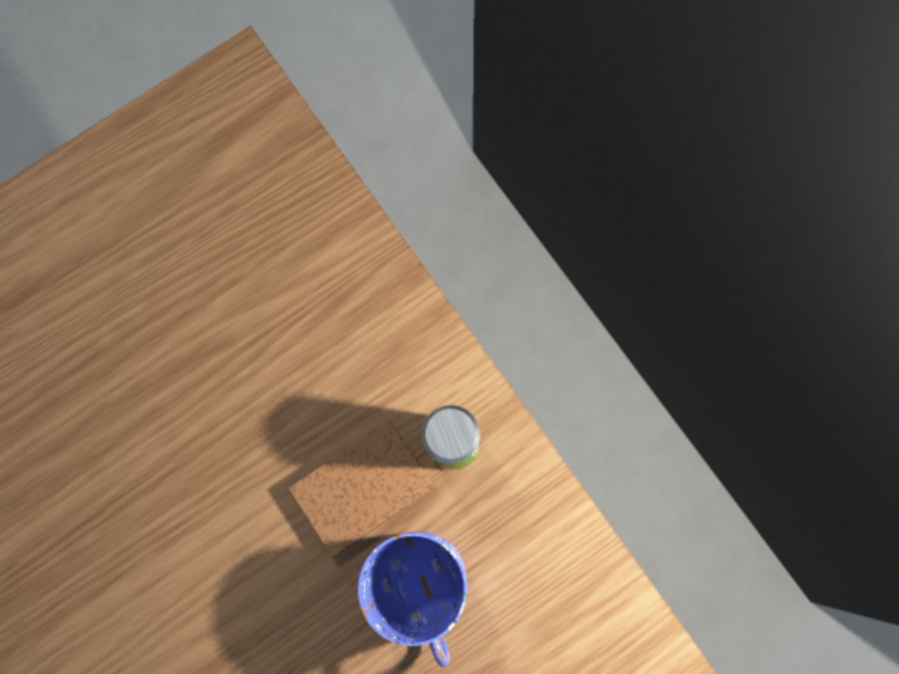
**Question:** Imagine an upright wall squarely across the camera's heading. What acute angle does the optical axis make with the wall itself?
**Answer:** 11°

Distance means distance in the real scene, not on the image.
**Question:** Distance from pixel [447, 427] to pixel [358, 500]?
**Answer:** 6.3 inches

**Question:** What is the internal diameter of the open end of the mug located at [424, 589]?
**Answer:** 3.7 inches

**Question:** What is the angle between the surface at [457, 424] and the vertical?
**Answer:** 90°

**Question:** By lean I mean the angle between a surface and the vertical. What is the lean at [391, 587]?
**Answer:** 90°

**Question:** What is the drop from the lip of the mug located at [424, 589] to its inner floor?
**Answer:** 4.3 inches

